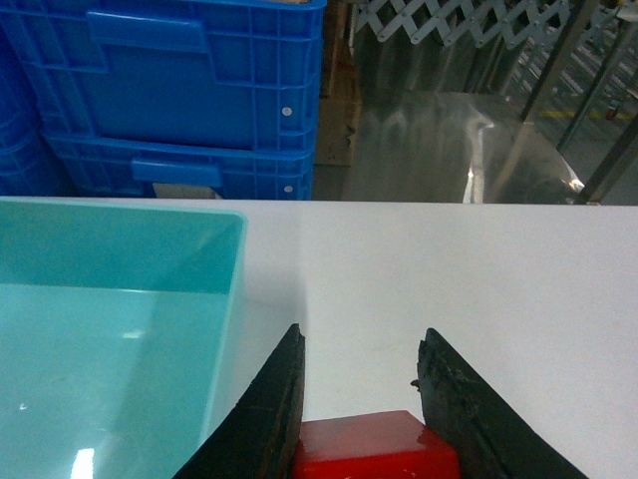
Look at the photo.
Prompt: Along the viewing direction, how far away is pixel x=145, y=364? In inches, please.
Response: 12.7in.

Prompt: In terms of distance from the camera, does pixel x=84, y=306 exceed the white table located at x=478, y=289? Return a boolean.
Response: False

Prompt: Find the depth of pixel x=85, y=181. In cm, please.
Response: 50.9cm.

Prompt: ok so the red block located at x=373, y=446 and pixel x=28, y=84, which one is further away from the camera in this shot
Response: Pixel x=28, y=84.

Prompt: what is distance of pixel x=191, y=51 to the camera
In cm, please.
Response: 37.7cm.

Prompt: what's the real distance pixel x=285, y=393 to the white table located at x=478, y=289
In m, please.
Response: 0.388m.

